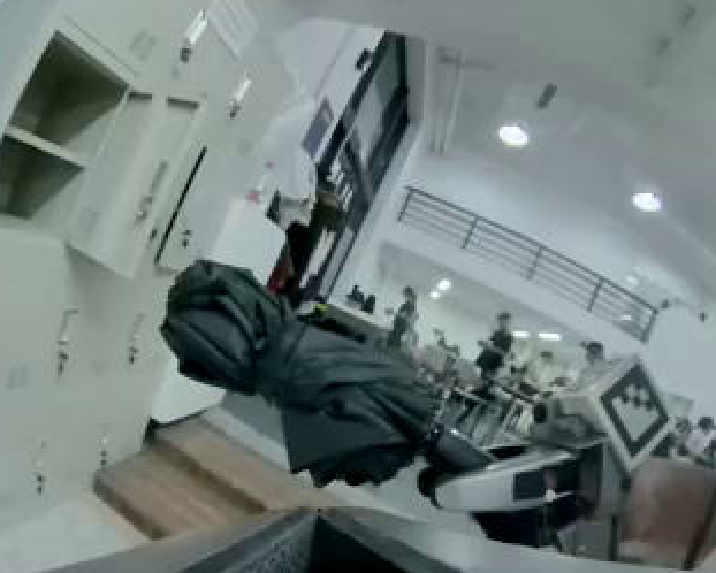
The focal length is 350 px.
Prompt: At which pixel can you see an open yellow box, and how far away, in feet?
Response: I don't see any open yellow box in this image.

Prompt: Point to the umbrella, then give the depth in feet.
Response: [300, 364], 0.7 ft

Prompt: Is the spot at [263, 159] or the spot at [539, 224] the nearer one?
Response: the spot at [263, 159]

